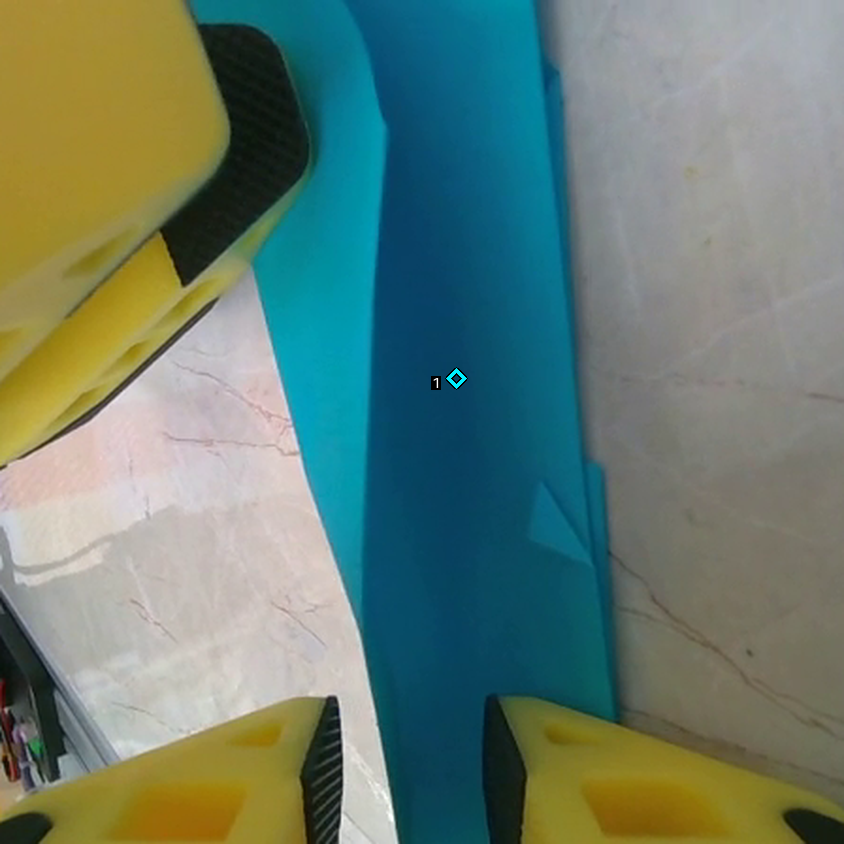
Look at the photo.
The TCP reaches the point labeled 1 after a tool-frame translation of 0.00 meters right, 0.04 meters up and 0.01 meters forward.
